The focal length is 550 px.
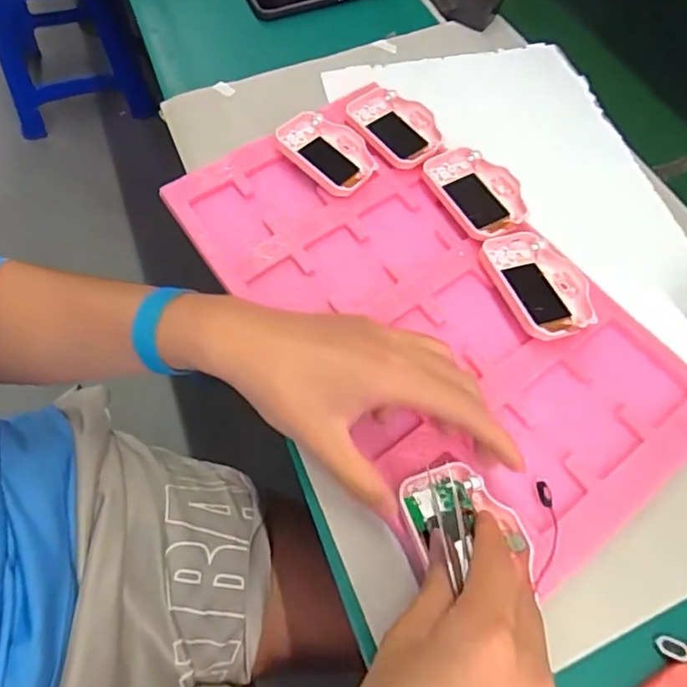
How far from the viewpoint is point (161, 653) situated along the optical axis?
1.495 feet

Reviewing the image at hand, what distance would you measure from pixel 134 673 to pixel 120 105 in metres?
1.284

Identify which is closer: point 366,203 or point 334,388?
point 334,388

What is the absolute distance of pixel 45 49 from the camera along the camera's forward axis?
1323mm

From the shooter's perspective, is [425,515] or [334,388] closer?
[334,388]

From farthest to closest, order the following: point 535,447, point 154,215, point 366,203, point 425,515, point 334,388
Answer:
1. point 154,215
2. point 366,203
3. point 535,447
4. point 425,515
5. point 334,388

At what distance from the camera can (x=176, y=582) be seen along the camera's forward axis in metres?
0.479

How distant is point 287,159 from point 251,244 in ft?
0.286

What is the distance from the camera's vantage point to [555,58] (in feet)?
1.755

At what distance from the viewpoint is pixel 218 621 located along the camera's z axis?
0.500 metres

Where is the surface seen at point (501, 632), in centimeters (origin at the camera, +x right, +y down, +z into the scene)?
(6.1, 11.3, 26.6)

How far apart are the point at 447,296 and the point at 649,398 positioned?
0.467 feet

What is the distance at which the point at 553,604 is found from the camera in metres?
0.358

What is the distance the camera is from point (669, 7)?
58.1 cm

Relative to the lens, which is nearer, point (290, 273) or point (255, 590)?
point (290, 273)

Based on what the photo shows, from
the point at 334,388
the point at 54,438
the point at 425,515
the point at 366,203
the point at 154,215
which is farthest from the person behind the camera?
the point at 154,215

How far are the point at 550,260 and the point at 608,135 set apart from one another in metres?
0.176

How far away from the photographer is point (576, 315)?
0.416 meters

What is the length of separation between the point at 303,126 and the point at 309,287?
15.0cm

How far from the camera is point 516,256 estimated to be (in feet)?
1.435

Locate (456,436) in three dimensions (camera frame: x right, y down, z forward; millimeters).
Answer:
(67, 53, 379)

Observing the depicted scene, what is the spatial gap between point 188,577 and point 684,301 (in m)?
0.445

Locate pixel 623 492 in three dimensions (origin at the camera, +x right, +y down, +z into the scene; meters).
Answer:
(0.166, 0.083, 0.388)
